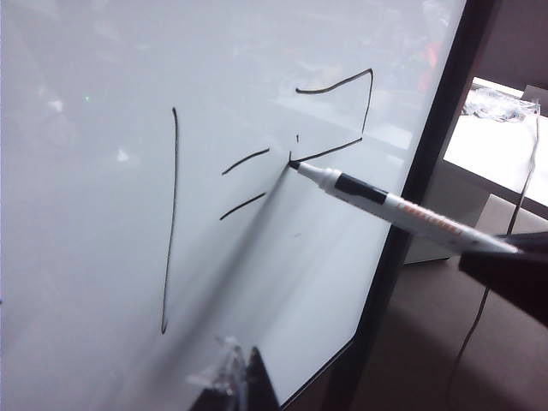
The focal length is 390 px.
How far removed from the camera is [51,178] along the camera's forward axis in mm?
133

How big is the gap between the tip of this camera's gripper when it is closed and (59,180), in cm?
9.2

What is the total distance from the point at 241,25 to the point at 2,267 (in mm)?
128

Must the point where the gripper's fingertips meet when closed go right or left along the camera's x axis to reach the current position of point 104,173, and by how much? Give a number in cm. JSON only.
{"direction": "left", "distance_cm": 5.7}

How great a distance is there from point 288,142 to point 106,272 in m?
0.115

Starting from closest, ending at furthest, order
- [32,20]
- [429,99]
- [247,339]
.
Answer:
[32,20], [247,339], [429,99]

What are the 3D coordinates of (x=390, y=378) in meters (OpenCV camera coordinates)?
(0.350, 0.548, 1.248)

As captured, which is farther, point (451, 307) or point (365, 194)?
point (451, 307)

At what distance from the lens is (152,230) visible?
177mm

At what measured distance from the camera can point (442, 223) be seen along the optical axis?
204 mm

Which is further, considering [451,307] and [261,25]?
[451,307]

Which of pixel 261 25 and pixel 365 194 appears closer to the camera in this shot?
pixel 261 25

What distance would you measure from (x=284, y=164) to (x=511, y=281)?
0.131 m

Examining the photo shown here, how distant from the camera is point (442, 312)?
1502 mm

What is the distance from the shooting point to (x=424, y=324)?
4.745 feet

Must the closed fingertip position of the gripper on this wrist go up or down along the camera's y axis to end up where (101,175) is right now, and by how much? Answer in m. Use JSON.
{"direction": "up", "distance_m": 0.050}

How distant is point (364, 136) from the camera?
28.6 centimetres

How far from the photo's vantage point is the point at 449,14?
0.975ft

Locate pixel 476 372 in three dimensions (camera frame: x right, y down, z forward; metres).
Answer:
(0.647, 0.552, 1.295)

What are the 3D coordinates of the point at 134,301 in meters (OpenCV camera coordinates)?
(-0.071, 0.046, 0.189)

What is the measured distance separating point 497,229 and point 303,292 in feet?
6.686

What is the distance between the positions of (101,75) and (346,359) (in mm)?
545

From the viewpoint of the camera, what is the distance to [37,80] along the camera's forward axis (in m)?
0.117

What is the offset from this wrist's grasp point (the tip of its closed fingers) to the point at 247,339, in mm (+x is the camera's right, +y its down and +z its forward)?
(-16, 63, 201)

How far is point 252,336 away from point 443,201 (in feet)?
4.589

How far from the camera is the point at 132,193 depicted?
0.523ft

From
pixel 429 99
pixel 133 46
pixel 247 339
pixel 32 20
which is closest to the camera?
pixel 32 20
